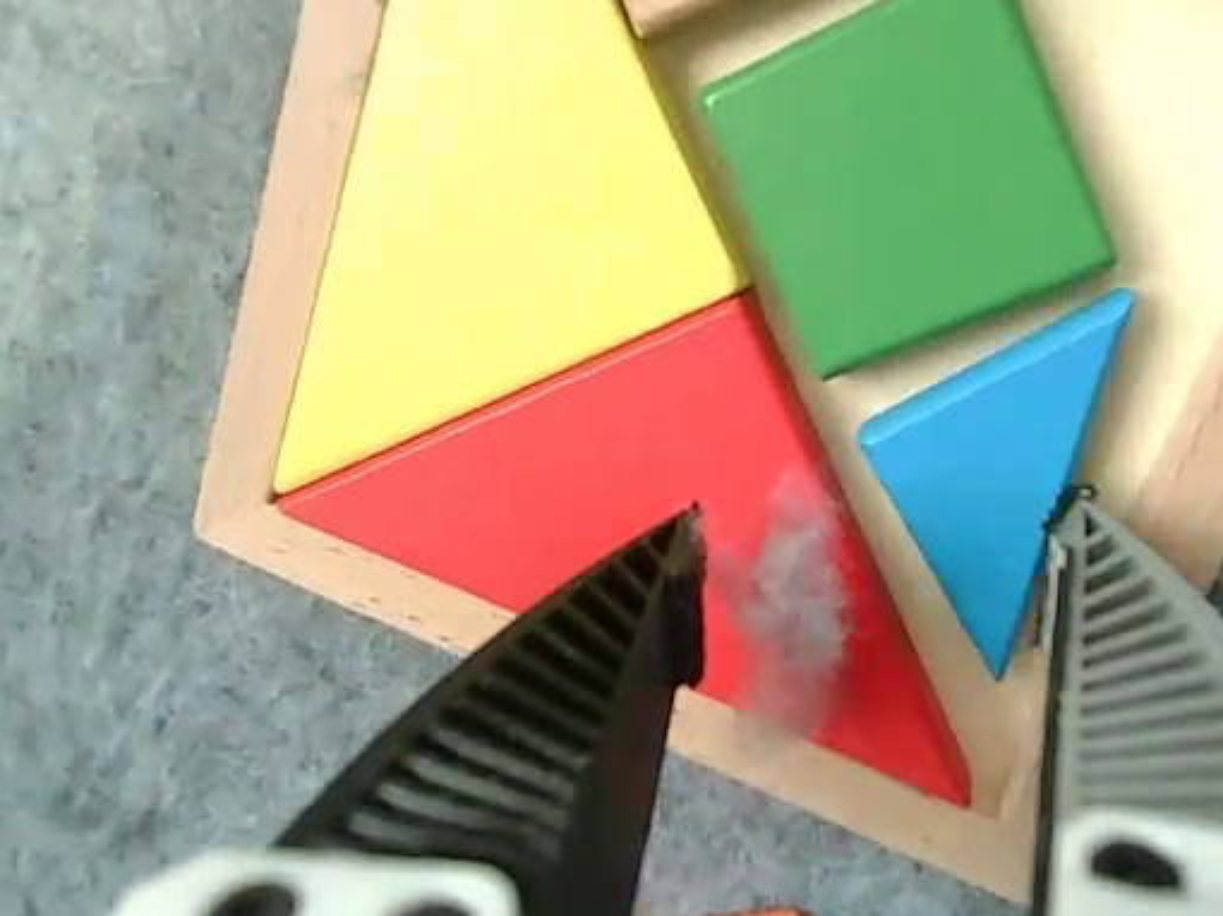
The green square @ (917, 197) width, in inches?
1.4 inches

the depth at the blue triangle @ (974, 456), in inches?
4.9 inches

